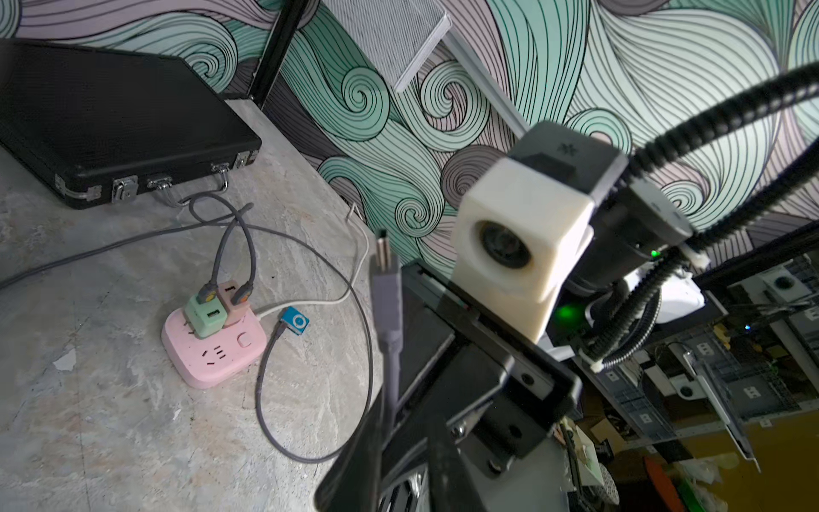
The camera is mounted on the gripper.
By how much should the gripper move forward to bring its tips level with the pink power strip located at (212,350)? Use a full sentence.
Depth-wise, along the approach, the pink power strip located at (212,350) lies in front of the fingers by 20.4 centimetres.

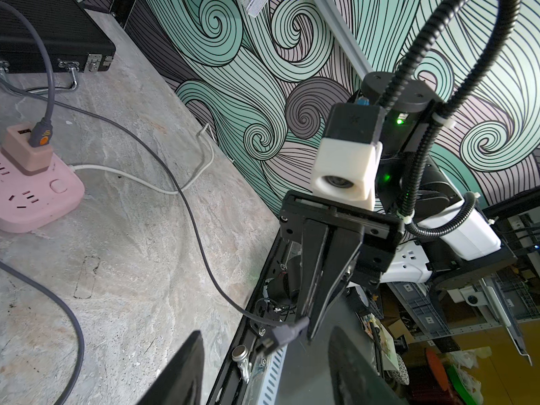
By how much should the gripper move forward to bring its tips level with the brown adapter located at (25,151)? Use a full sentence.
Depth-wise, along the approach, the brown adapter located at (25,151) lies in front of the fingers by 19.9 centimetres.

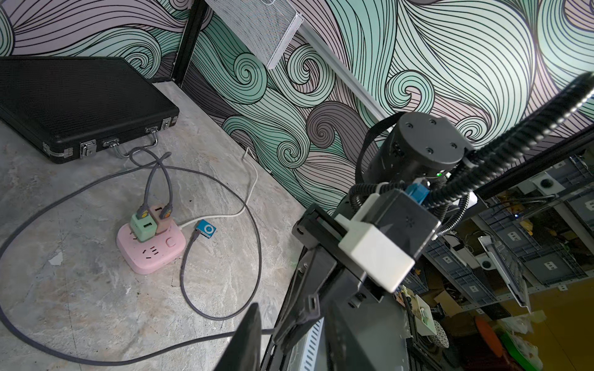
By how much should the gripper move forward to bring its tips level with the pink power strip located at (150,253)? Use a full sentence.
Depth-wise, along the approach, the pink power strip located at (150,253) lies in front of the fingers by 23.6 centimetres.

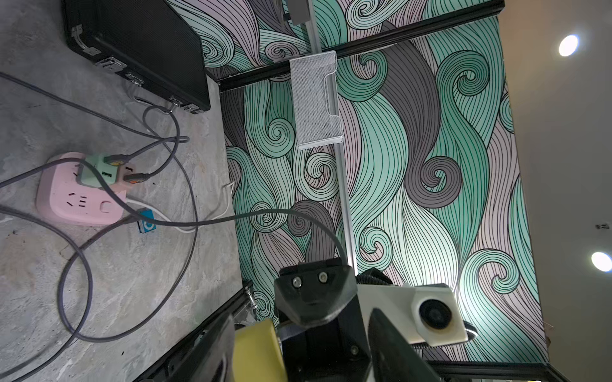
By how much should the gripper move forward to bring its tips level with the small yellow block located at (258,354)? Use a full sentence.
Depth-wise, along the approach, the small yellow block located at (258,354) lies in front of the fingers by 2.0 centimetres.

